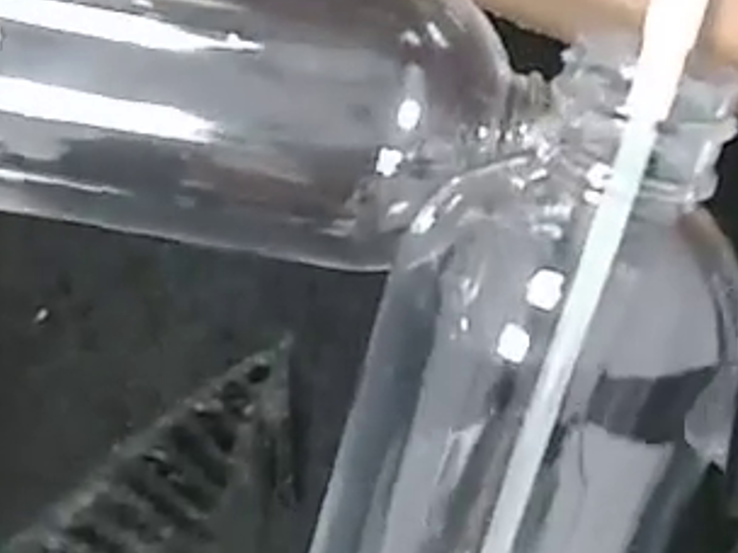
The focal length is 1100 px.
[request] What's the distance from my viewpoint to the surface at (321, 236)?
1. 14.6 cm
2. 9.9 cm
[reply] 1. 14.6 cm
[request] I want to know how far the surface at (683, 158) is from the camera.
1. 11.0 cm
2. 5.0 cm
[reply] 1. 11.0 cm
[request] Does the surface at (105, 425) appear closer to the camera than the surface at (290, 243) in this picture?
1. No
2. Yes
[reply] 1. No
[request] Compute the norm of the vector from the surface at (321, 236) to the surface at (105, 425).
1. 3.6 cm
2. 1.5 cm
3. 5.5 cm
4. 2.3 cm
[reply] 3. 5.5 cm
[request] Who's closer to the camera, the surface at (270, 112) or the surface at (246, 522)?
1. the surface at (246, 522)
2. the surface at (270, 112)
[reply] 1. the surface at (246, 522)
